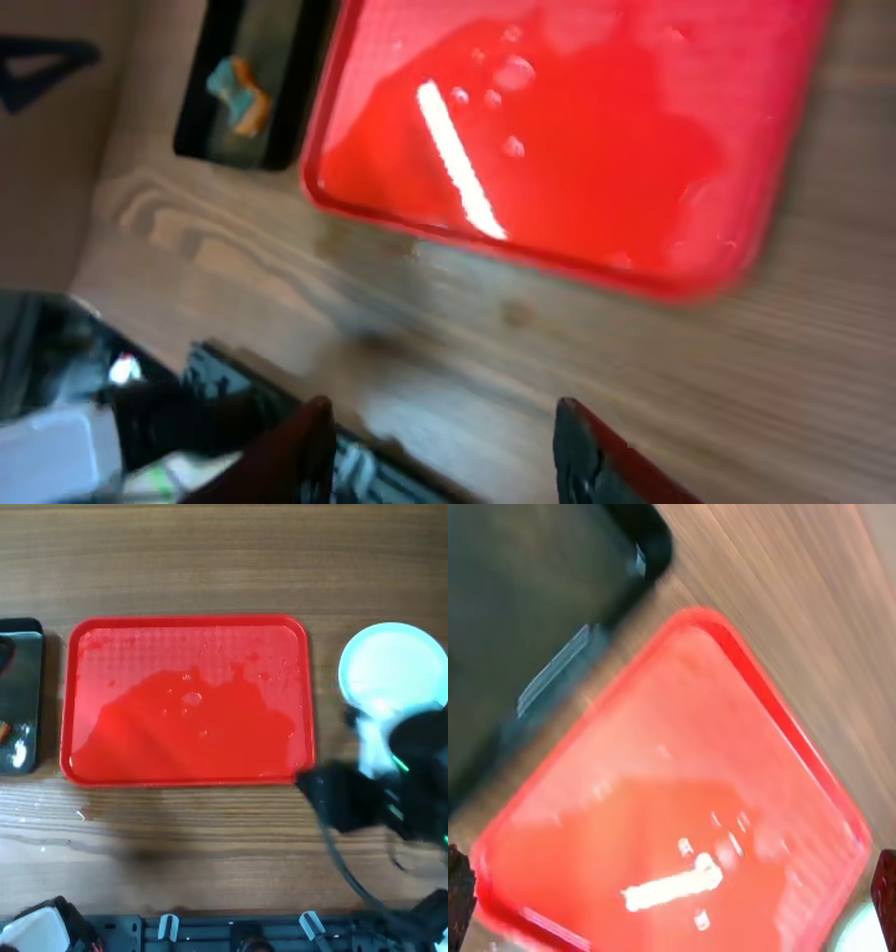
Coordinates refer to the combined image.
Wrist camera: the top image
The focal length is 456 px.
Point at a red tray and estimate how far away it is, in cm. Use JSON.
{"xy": [560, 126], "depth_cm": 35.8}
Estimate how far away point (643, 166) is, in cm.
32.3
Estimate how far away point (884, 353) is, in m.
0.250
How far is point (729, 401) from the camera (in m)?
0.283
